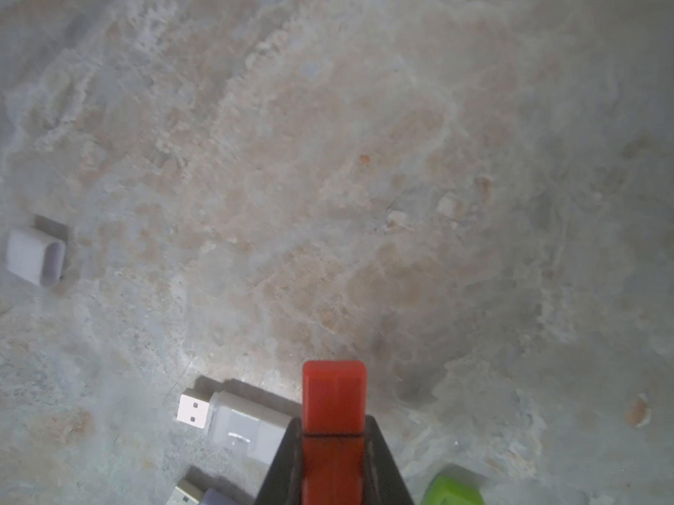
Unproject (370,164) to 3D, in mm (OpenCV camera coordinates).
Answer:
(11, -27, 98)

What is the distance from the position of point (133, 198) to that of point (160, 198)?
1.1 centimetres

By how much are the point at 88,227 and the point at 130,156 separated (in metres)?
0.032

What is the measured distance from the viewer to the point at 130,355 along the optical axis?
11.5cm

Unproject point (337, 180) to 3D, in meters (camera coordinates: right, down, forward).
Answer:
(0.000, -0.023, 0.099)

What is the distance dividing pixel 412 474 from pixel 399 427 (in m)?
0.019

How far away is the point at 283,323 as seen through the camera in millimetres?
107

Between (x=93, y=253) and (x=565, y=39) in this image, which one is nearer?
(x=565, y=39)

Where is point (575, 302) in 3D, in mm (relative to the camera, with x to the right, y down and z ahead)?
(80, 16, 96)

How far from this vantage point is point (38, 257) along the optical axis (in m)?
0.107

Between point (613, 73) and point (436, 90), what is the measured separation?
0.050m

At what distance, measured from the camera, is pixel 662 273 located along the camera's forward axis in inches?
3.66

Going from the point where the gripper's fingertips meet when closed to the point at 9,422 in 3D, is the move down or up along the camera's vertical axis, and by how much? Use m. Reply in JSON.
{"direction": "down", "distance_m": 0.019}

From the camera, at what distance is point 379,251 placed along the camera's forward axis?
101 mm

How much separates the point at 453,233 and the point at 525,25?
0.060 metres

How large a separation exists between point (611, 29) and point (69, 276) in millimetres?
203

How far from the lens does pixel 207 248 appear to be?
0.106 meters

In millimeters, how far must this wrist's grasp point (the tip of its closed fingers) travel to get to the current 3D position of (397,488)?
34

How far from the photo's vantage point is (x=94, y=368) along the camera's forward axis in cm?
11.7

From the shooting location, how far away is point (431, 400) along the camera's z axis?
10.4cm

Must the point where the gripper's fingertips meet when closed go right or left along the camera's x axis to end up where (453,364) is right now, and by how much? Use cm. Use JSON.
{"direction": "right", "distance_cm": 4.4}

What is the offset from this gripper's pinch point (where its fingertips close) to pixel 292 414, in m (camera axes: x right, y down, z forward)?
(-0.017, 0.005, 0.018)

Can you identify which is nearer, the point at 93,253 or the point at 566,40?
the point at 566,40

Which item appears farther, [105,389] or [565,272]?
[105,389]

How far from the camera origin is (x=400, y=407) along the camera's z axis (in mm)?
106
